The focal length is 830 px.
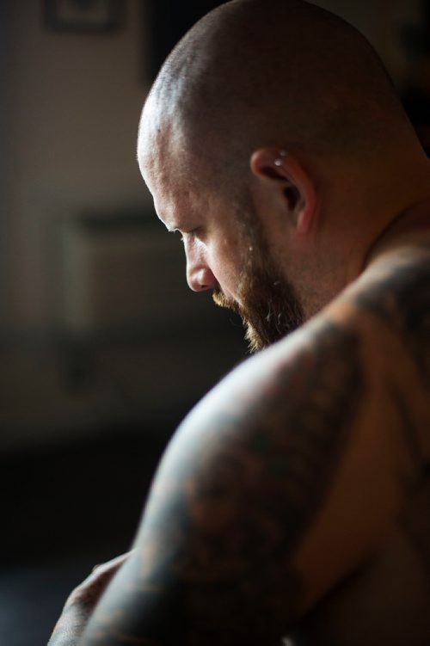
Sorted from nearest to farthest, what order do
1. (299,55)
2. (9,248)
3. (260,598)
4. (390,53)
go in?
(260,598) → (299,55) → (9,248) → (390,53)

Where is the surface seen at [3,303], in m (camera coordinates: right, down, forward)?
(-0.77, -0.07, 3.03)

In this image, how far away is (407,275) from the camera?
24.9 inches

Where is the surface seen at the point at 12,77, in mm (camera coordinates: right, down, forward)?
(-711, -860, 2906)

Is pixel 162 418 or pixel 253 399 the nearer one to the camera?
pixel 253 399

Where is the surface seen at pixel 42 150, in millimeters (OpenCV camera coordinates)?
(-628, -629, 3014)

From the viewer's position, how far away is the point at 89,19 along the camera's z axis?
2984 mm

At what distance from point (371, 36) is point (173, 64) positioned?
282 cm

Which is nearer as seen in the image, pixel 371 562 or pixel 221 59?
pixel 371 562

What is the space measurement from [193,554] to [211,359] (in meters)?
2.90

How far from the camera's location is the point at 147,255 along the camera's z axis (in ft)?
10.2

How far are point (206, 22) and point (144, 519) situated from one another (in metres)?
0.57

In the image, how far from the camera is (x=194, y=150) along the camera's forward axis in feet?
2.88

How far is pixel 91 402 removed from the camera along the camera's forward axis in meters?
3.21

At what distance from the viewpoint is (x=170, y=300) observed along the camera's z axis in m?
3.18

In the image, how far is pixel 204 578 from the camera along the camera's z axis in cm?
56

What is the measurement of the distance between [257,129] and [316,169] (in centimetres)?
7

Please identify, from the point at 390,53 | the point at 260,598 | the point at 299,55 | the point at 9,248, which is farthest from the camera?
the point at 390,53

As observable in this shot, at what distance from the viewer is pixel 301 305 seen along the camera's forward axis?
886mm

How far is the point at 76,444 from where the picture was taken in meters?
3.07

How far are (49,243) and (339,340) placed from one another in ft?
8.51

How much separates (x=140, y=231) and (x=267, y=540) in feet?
8.57

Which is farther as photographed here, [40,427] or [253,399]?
[40,427]
